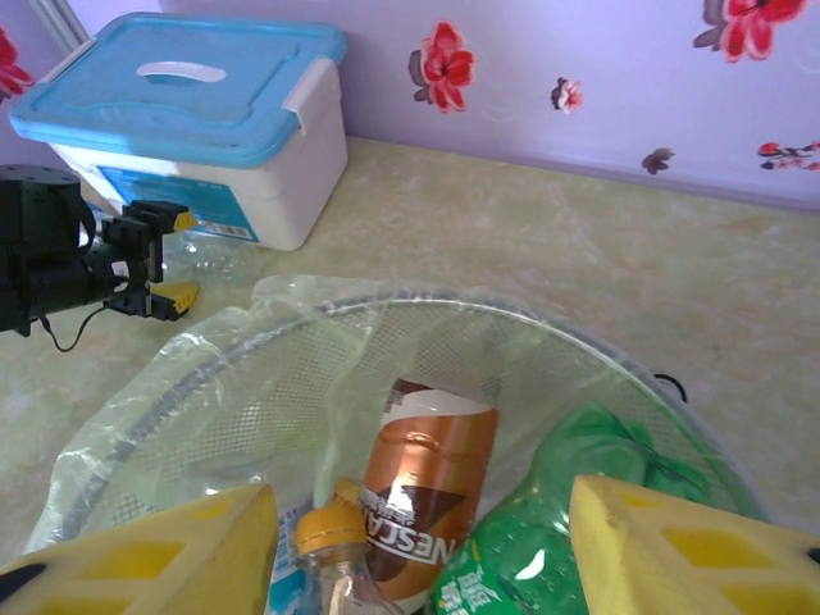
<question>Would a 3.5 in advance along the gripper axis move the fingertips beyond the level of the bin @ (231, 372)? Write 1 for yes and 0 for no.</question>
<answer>0</answer>
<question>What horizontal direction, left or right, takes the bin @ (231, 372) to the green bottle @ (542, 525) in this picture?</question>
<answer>Right</answer>
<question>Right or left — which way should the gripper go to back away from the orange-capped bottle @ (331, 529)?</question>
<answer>Right</answer>
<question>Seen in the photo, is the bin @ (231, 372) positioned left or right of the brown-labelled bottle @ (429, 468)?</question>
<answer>Left</answer>
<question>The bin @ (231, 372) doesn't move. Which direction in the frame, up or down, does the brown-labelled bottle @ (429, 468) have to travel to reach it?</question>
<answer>Up</answer>
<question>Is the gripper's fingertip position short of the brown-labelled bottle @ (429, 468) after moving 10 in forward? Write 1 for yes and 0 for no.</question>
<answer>0</answer>
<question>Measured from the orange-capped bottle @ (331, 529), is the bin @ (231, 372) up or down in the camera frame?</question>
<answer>Up</answer>
